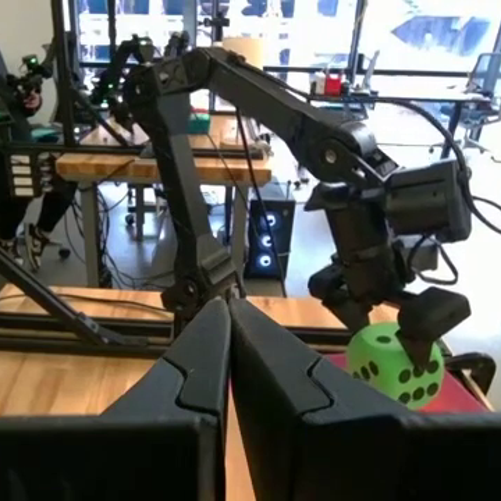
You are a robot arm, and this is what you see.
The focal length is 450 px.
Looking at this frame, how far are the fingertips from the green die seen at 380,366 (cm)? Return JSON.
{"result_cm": 41.5}
